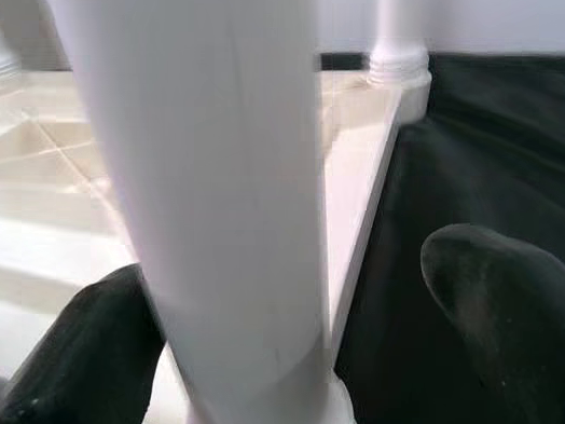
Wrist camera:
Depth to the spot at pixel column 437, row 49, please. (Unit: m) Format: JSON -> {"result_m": 0.433}
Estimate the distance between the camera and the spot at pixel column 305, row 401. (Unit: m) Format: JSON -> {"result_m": 0.086}
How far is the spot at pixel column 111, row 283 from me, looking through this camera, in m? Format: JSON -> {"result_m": 0.075}
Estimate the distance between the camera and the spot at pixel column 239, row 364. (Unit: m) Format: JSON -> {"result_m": 0.073}
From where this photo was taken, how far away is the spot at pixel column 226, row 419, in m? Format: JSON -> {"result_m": 0.082}
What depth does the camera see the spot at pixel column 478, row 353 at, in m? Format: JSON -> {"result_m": 0.079}
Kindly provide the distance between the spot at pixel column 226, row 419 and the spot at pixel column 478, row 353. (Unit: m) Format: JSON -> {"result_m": 0.048}
